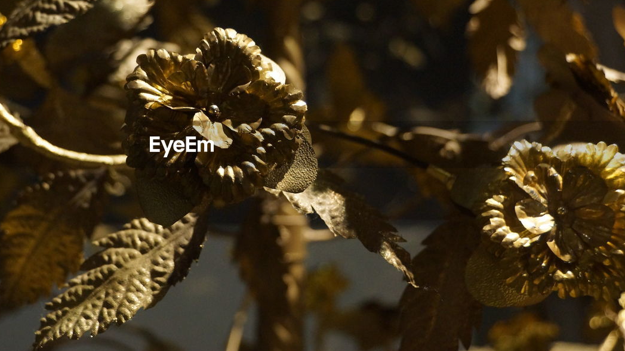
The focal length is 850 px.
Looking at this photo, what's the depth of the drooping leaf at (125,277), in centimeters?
Roughly 34.7 centimeters.

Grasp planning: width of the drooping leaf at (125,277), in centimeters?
It measures about 3.4 centimeters.

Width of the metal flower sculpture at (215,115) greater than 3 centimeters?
Yes

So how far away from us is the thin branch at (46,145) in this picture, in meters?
Depth: 0.361 meters.

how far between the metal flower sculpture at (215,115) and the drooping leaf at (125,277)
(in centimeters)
About 8.1 centimeters apart.

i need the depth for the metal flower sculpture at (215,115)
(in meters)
It's roughly 0.317 meters from the lens.

